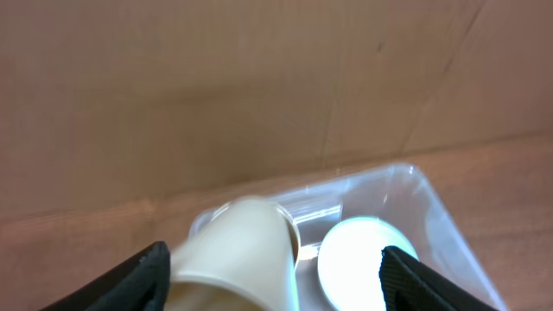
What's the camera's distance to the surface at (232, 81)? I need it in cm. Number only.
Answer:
30.2
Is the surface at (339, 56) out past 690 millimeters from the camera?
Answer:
Nope
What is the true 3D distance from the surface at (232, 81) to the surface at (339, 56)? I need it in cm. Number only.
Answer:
11.7
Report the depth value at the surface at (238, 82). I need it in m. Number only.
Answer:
0.304
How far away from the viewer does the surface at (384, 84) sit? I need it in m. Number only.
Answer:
0.343
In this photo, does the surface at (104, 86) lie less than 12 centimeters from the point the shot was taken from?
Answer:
Nope
